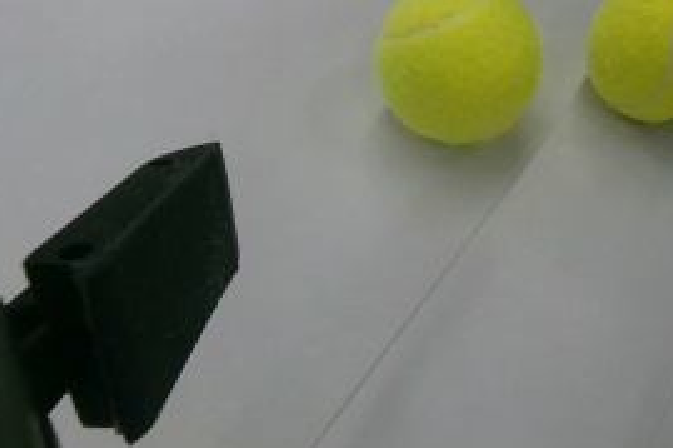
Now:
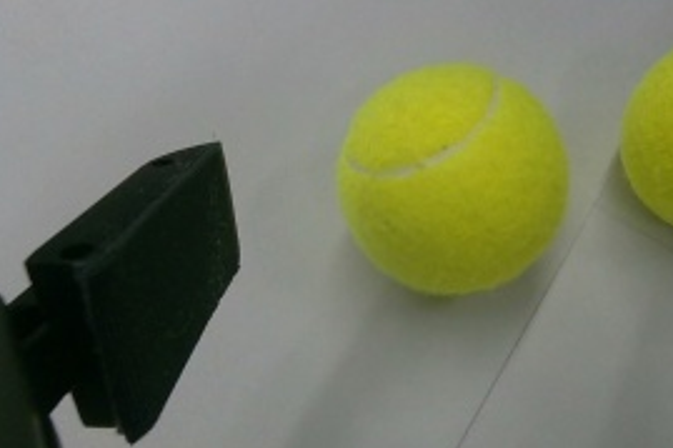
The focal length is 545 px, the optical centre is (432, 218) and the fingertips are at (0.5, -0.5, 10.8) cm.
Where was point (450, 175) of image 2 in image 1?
[455, 30]
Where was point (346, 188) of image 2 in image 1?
[382, 54]
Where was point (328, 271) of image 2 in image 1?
[364, 140]
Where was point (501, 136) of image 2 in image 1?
[491, 8]
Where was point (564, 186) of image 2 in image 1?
[535, 54]
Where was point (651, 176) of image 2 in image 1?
[604, 67]
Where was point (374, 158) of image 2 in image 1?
[403, 26]
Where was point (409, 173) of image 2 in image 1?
[427, 32]
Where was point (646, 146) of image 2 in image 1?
[601, 44]
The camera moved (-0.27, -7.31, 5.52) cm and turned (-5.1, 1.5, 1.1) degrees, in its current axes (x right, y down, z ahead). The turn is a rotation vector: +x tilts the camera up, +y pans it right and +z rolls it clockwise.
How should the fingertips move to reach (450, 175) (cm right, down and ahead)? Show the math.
In image 1: (455, 30)
Lens distortion: small
Corrected for the turn = (455, 30) rotated by (5.1, -1.5, -1.1) degrees = (437, -26)
Shift in y = -26 - 175 = -201 px
Pixels from centre = -26 - 218 = -244 px
Depth = (focal length * move down - pixels from centre * move ahead) / shift = (545 * (-7.31) - (-244) * 5.52) / (-201) = (-3983.95 - (-1346.88)) / (-201) = -2637.07 / (-201) = 13.1 cm
Right of the camera = (x - centre x) * depth / focal length = (450 - 432) * 13.1 / 545 = 0.4 cm
Down from the camera = (y - centre y) * depth / focal length = (175 - 218) * 13.1 / 545 = -1.0 cm
From the fingertips = (right, down, depth) - fingertips = (0.4, -1.0, 13.1) - (0.5, -0.5, 10.8) = (-0.1, -0.5, 2.3) cm
Is that point where the fingertips would close? no
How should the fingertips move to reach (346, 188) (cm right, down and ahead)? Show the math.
In image 1: (382, 54)
Lens distortion: small
Corrected for the turn = (382, 54) rotated by (5.1, -1.5, -1.1) degrees = (362, 0)
Shift in y = 0 - 188 = -188 px
Pixels from centre = 0 - 218 = -218 px
Depth = (focal length * move down - pixels from centre * move ahead) / shift = (545 * (-7.31) - (-218) * 5.52) / (-188) = (-3983.95 - (-1203.36)) / (-188) = -2780.59 / (-188) = 14.8 cm
Right of the camera = (x - centre x) * depth / focal length = (346 - 432) * 14.8 / 545 = -2.3 cm
Down from the camera = (y - centre y) * depth / focal length = (188 - 218) * 14.8 / 545 = -0.8 cm
From the fingertips = (right, down, depth) - fingertips = (-2.3, -0.8, 14.8) - (0.5, -0.5, 10.8) = (-2.8, -0.3, 4.0) cm
Is that point where the fingertips would close? no
